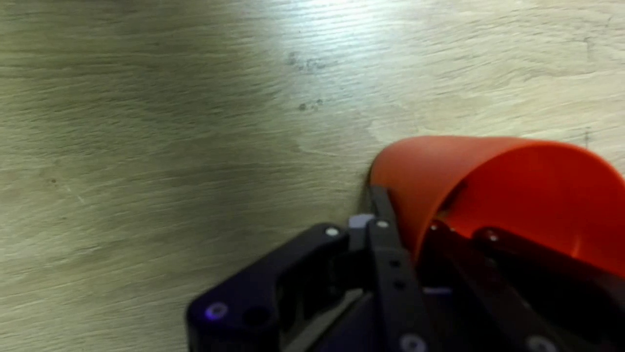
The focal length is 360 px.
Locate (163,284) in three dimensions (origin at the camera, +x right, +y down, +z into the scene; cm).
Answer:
(-11.4, 8.1, 26.9)

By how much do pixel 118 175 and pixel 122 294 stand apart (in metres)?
0.090

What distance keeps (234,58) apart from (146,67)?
59 millimetres

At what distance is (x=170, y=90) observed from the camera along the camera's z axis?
249 mm

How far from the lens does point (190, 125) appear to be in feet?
0.833

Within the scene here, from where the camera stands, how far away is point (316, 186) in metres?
0.267

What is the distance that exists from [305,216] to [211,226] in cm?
7.1

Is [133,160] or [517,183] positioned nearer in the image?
[517,183]

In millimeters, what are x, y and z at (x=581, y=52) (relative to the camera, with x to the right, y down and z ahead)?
(201, -93, 270)

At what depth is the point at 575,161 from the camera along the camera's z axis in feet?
0.487

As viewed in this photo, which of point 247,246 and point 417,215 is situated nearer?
point 417,215

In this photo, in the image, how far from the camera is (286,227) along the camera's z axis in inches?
10.60

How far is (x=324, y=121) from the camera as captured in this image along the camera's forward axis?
0.261 m

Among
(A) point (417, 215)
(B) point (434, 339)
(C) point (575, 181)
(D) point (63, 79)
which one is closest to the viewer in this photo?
(B) point (434, 339)

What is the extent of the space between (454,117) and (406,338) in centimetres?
23.0

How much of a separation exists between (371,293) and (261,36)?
0.207 metres

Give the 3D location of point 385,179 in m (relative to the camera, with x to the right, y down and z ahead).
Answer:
(0.038, 0.002, 0.195)

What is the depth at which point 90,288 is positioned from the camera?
26.6 centimetres

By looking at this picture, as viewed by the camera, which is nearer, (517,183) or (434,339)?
(434,339)

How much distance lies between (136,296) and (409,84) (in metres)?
0.257

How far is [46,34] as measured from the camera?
0.236 m

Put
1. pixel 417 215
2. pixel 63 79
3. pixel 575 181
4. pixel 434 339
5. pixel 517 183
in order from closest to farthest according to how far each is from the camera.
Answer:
pixel 434 339
pixel 417 215
pixel 575 181
pixel 517 183
pixel 63 79

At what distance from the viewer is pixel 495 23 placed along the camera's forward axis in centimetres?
26.1
